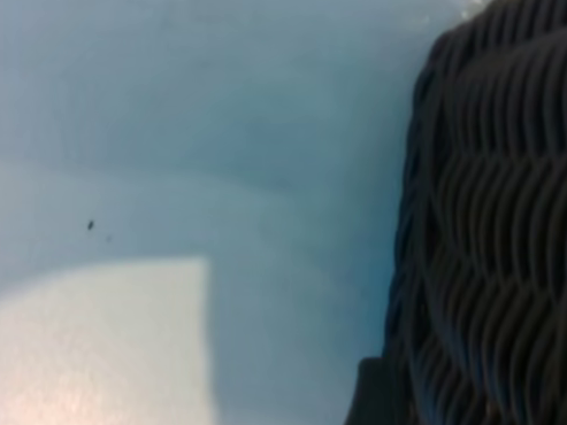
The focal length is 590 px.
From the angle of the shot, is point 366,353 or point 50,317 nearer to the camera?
point 50,317

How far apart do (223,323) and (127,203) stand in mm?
47

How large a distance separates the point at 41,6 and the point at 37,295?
0.228ft

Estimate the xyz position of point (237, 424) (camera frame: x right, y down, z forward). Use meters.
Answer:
(-0.014, 0.066, 0.189)

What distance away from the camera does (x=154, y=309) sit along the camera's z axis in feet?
0.552

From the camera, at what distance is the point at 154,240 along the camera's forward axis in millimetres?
163

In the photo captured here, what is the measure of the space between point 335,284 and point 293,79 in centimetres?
6.7

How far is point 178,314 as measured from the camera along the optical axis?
17.2cm

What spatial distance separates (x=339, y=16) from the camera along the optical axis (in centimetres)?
17.1

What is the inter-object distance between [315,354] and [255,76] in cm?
9.2

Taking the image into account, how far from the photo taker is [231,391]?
0.185 meters

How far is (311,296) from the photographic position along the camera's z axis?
7.47 inches

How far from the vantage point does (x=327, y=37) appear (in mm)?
171

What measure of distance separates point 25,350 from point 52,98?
64 mm

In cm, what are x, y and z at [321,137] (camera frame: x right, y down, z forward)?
(1.1, -2.3, 17.8)

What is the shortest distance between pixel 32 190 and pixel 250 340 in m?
0.076

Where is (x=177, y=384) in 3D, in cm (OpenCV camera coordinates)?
(-3.0, 5.0, 17.7)

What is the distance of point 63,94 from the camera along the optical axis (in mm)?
145

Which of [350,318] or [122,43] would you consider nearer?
[122,43]

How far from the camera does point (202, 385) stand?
18.0 centimetres
